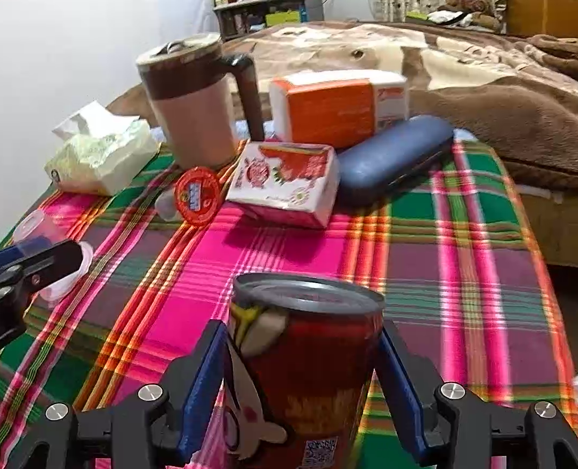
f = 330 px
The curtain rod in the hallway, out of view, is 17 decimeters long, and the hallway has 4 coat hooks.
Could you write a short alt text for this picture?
A robot gripper at a dark red can on a table with a colorful plaid cloth, with a mug, boxes and a dark blue case behind it.
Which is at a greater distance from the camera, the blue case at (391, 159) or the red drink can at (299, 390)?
blue case
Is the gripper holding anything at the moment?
Yes, its dark fingers are on either side of a dark red can.
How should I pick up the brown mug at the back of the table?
By its handle, keeping it upright.
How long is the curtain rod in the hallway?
The curtain rod in the hallway is 17 decimeters long.
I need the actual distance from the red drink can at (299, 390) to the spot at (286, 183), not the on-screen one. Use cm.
16.3
